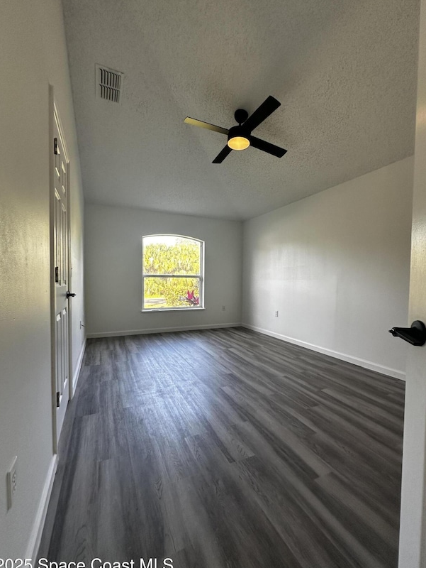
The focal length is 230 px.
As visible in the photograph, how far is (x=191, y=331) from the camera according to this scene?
538 cm

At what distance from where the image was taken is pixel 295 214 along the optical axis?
4439 millimetres

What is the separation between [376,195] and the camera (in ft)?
10.4

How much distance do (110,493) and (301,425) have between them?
1415 mm

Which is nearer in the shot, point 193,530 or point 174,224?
point 193,530

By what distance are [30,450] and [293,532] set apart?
3.95ft

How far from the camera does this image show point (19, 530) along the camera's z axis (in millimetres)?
755

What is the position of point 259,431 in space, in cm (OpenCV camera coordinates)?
(35, 113, 176)

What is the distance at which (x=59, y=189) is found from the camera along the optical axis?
1.73 metres

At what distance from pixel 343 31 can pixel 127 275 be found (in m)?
4.54

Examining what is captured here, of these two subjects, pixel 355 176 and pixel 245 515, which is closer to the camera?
pixel 245 515

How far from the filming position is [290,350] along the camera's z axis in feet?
12.9

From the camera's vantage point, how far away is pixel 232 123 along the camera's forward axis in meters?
2.77

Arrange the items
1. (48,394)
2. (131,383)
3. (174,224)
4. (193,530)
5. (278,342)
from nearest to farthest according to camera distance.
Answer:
(193,530) → (48,394) → (131,383) → (278,342) → (174,224)

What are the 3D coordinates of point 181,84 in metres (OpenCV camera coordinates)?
(-0.30, -1.90, 2.27)

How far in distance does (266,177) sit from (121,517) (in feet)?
13.3

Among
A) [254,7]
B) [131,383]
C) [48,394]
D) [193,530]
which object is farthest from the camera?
[131,383]

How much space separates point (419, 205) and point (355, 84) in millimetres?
2287

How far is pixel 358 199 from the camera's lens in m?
3.37

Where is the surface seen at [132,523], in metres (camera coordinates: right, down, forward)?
(-0.38, 1.12, 1.05)

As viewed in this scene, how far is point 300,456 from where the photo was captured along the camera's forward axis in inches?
59.7

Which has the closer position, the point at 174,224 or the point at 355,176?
the point at 355,176

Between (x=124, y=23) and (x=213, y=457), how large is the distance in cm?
314
